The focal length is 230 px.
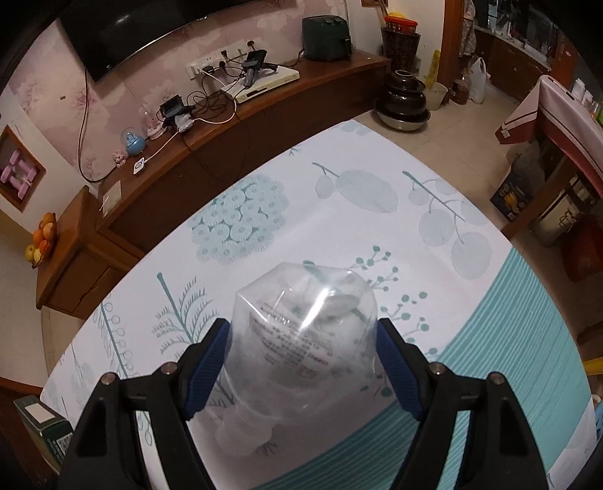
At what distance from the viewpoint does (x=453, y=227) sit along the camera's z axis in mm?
150

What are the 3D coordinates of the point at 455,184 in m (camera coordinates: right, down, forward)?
(0.759, -0.371, 0.921)

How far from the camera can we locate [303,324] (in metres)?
0.10

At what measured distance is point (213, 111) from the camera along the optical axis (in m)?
0.82

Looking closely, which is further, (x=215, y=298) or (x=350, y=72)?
(x=350, y=72)

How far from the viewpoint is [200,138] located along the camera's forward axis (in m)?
0.74

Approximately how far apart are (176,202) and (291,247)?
3.091 ft

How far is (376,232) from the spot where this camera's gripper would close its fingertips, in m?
0.08

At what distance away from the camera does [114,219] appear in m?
0.71

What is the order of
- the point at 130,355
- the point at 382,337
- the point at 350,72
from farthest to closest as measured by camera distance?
the point at 350,72 > the point at 130,355 > the point at 382,337

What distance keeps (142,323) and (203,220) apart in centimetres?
10.6

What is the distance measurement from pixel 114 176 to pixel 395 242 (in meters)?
1.25

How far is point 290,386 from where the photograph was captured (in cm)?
10.8

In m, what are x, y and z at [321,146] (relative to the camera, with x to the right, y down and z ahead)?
(0.018, -0.109, 0.202)

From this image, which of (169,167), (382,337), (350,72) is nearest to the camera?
(382,337)

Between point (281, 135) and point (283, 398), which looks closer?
point (283, 398)

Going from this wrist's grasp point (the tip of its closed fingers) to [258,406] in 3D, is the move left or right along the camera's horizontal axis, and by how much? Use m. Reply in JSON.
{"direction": "left", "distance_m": 0.026}

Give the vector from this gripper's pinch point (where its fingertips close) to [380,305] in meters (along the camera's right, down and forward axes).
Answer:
(0.048, -0.008, 0.008)

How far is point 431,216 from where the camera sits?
0.16 meters

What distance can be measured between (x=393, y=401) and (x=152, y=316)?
0.615 feet

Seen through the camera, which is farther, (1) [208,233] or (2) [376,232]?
(1) [208,233]

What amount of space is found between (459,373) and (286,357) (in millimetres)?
113

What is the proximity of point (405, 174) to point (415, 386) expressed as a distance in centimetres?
17.0

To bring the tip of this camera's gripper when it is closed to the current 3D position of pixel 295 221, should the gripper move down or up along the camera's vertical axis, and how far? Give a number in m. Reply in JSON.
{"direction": "up", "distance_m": 0.065}

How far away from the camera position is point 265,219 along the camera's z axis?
0.18 meters

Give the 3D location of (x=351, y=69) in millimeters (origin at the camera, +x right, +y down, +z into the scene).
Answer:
(251, -974, 865)

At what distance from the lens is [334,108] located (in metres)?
1.03
